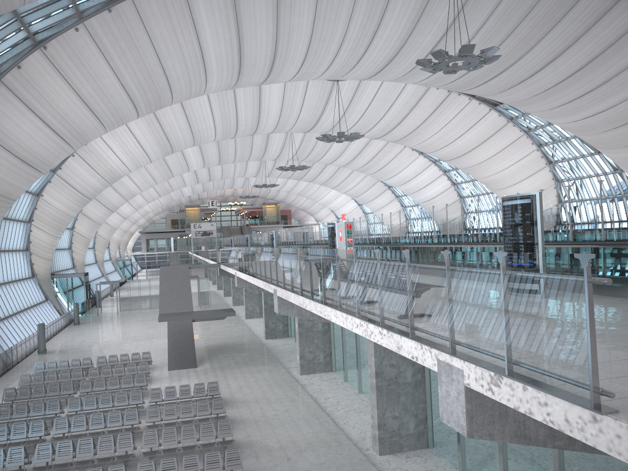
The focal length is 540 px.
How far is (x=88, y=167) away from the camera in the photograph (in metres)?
43.7

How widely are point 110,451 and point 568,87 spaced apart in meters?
34.3

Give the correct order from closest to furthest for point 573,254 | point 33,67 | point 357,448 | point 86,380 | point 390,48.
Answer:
point 573,254, point 357,448, point 86,380, point 33,67, point 390,48

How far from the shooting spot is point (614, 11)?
30342mm

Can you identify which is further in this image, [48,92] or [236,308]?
[236,308]

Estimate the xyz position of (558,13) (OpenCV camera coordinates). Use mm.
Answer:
(13622, -12391, 30314)

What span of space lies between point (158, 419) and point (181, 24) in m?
18.1

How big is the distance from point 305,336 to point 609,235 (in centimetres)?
1615

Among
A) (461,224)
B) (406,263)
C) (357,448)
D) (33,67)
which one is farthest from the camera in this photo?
(33,67)

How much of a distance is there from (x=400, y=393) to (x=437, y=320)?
35.3 ft

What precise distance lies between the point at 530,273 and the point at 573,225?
367 inches

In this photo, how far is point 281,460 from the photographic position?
15427mm

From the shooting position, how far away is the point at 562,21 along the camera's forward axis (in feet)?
101

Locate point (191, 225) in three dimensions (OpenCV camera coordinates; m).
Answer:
(-7.63, -0.63, 33.93)

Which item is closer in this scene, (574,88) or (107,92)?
(107,92)

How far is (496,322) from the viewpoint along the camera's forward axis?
4.72 meters

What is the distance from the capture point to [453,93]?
47805mm

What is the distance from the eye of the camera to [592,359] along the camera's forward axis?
3659 millimetres

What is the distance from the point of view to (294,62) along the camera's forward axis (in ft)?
104

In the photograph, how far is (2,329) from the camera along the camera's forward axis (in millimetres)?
32738

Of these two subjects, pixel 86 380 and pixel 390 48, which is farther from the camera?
pixel 390 48

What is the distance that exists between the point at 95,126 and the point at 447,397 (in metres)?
28.4

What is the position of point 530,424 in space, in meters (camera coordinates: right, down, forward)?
(2.19, 1.91, 5.50)
